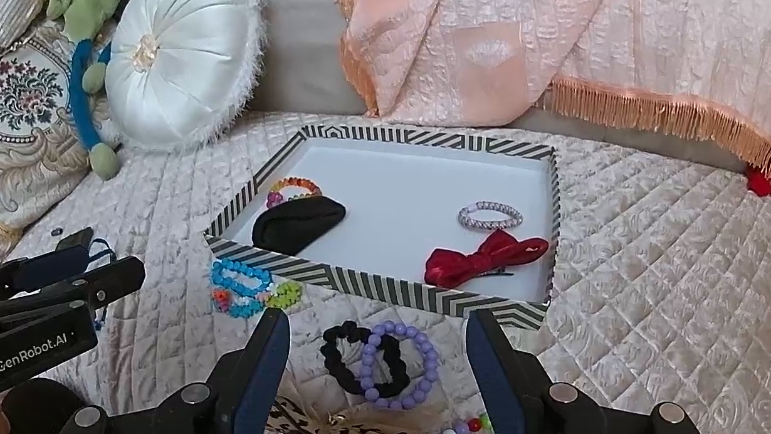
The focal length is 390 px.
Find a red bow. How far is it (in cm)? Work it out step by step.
Position in the image: (485, 255)
Opposite edges: (423, 275), (541, 238)
Span in pixels = sqrt((541 - 423)^2 + (275 - 238)^2) = 124 px
Actual span: about 10.4 cm
Distance = focal length * actual span / span in pixels = 390 * 10.4 / 124 = 32.7 cm
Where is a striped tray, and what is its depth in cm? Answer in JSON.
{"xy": [368, 279], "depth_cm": 30.5}
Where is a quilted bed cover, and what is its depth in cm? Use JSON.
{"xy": [650, 308], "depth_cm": 26.9}
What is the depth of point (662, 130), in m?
0.402
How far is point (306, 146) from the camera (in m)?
0.527
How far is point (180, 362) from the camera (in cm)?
29.2
